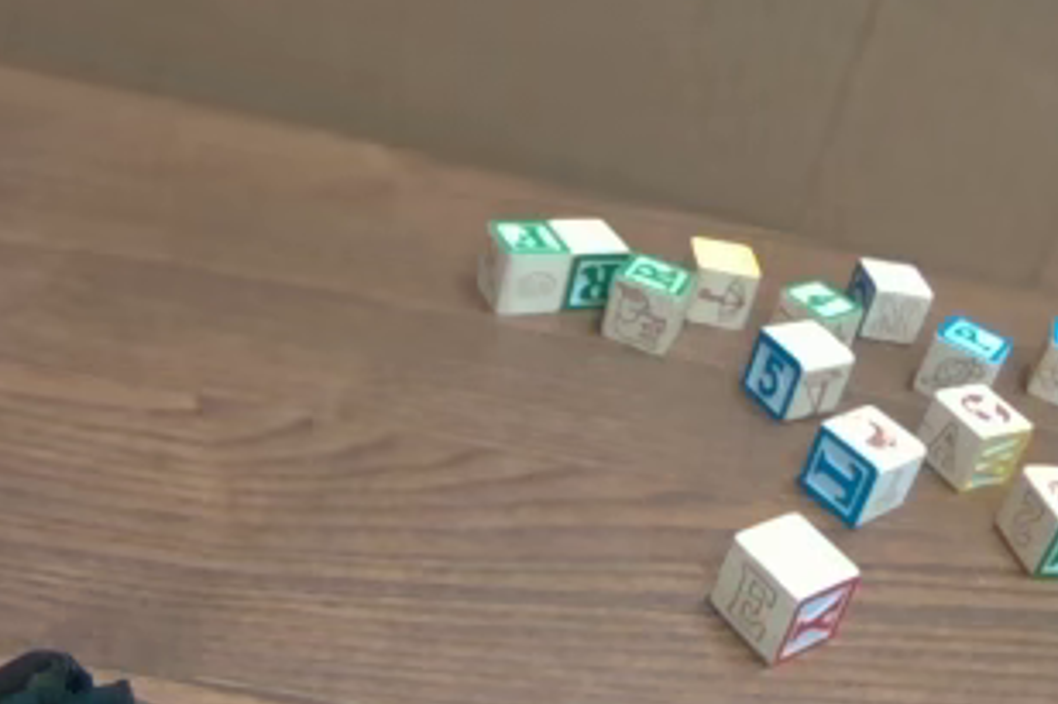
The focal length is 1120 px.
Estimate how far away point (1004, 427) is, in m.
0.449
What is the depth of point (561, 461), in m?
0.409
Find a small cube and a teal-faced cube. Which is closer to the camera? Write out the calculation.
Small cube: at (784, 592), depth ~ 33.5 cm
Teal-faced cube: at (654, 286), depth ~ 47.9 cm
Compare the depths: 33.5 < 47.9
Closer to the camera: small cube
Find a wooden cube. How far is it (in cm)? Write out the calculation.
Position in the image: (798, 358)
Edges: (779, 417), (816, 325)
Span in pixels = sqrt((816 - 779)**2 + (417 - 325)**2) = 99 px
Physical span ~ 4.2 cm
Distance = focal length * physical span / span in pixels = 1120 * 4.2 / 99 = 47.5 cm
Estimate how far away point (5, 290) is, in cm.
41.6
